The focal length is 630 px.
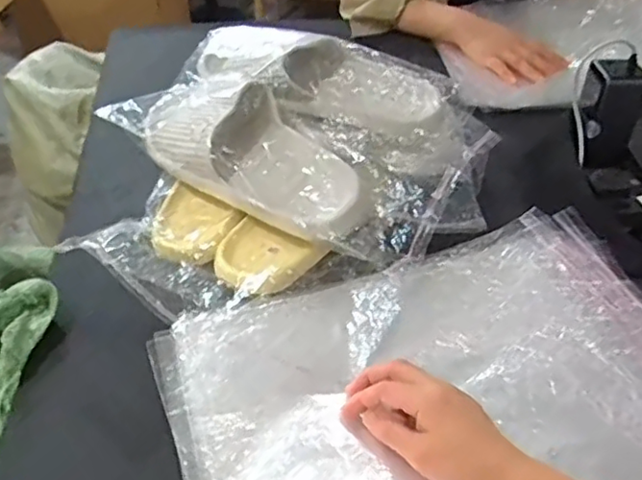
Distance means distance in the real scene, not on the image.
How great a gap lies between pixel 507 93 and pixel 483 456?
624 millimetres

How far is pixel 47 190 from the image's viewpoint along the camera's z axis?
1.29m

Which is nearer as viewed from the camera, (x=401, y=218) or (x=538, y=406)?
(x=538, y=406)

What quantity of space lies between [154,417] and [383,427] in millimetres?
173

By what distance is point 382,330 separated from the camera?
54.0 centimetres

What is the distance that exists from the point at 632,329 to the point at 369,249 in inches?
8.90

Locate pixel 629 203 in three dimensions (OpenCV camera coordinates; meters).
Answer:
(0.320, -0.038, 0.654)

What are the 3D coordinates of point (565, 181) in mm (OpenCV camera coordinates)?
(259, -62, 666)

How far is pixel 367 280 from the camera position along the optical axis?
55.8 cm

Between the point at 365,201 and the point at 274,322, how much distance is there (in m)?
0.15

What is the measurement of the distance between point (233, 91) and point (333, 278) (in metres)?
0.22

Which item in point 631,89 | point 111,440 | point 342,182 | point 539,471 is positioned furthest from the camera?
point 631,89

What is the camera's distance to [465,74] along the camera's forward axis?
3.076ft

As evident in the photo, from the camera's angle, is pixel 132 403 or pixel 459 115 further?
pixel 459 115

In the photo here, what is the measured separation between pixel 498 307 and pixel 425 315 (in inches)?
2.50

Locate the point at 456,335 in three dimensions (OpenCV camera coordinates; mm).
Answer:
(117, 82, 540)

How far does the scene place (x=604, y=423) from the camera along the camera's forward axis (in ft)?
1.54

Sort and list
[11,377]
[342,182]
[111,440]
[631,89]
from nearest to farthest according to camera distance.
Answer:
1. [111,440]
2. [11,377]
3. [342,182]
4. [631,89]

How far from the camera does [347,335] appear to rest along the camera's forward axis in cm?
53.6

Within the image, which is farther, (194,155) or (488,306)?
(194,155)

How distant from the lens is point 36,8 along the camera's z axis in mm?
2449

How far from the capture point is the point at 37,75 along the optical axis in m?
1.32

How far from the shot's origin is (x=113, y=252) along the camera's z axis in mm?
535
